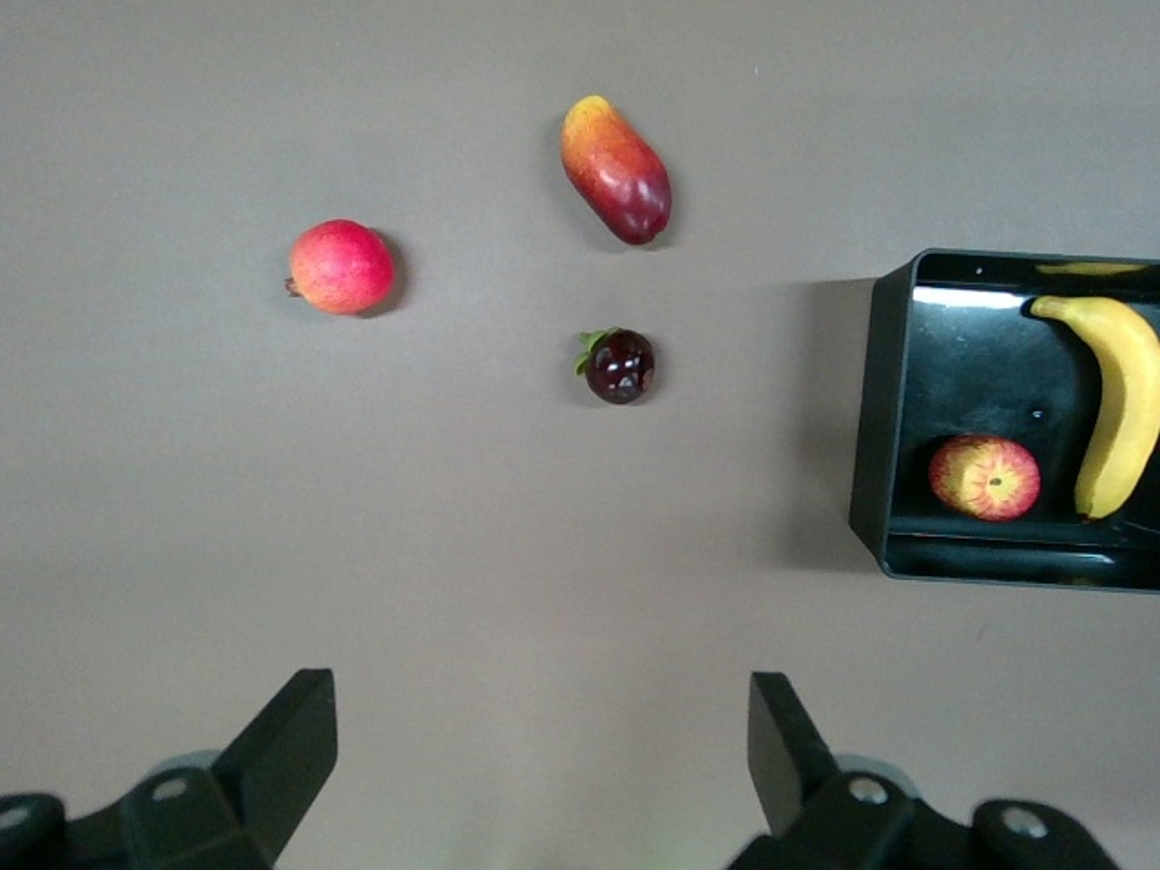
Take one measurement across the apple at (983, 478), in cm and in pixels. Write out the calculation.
True size ~ 6.7 cm
Opposite edges: (971, 516), (998, 437)
Apparent size = sqrt((998 - 971)**2 + (516 - 437)**2) = 83 px
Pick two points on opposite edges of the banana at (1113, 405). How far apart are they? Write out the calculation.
True size ~ 15.9 cm
Opposite edges: (1088, 298), (1133, 489)
Apparent size = sqrt((1133 - 1088)**2 + (489 - 298)**2) = 196 px
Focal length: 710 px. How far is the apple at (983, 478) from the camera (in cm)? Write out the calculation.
Depth = focal length * true size / apparent size = 710 * 6.7 / 83 = 57.3 cm
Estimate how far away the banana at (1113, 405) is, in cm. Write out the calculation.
Depth = focal length * true size / apparent size = 710 * 15.9 / 196 = 57.6 cm
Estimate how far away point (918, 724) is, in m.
0.646
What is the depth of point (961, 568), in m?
0.563
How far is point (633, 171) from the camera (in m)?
0.538
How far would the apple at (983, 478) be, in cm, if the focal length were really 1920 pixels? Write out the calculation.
Depth = focal length * true size / apparent size = 1920 * 6.7 / 83 = 155.0 cm
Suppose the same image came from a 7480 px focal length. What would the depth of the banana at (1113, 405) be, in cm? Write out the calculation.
Depth = focal length * true size / apparent size = 7480 * 15.9 / 196 = 606.8 cm
